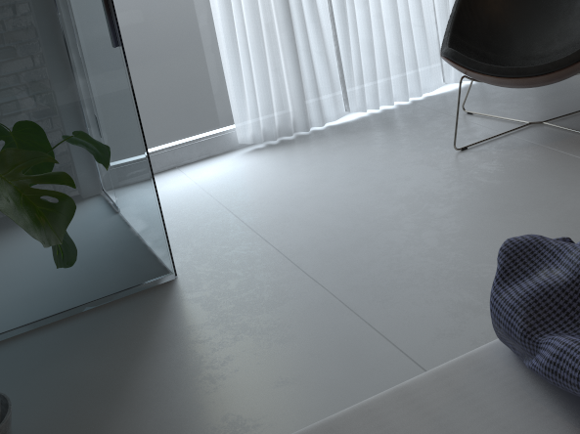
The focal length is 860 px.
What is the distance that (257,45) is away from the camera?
4.16m

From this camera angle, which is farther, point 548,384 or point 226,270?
point 226,270

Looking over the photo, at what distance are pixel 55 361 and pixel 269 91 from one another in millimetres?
1931

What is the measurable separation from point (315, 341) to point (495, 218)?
35.8 inches

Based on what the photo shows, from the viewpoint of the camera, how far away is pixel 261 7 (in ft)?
13.6

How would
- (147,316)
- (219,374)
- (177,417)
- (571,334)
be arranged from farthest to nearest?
(147,316) → (219,374) → (177,417) → (571,334)

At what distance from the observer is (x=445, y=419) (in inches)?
54.7

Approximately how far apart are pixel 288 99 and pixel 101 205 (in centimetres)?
163

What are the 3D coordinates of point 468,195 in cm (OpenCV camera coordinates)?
(69, -8, 330)

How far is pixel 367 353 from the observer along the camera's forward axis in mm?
2427

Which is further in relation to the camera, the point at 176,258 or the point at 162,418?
the point at 176,258

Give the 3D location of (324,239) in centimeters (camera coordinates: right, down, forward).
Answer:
(13, 8, 317)

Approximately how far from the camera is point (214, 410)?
7.64ft

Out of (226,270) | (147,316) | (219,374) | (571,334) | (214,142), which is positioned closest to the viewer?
(571,334)

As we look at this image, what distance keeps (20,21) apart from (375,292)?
137cm

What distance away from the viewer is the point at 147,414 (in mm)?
2369

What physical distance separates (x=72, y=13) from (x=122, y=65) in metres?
0.23

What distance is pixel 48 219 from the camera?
6.03 feet

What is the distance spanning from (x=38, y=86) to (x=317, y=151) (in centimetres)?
166

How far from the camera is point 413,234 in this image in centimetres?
307

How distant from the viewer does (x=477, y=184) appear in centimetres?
338

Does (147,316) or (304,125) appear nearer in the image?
(147,316)

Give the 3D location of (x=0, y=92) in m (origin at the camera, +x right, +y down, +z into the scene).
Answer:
(-0.88, -0.38, 2.69)
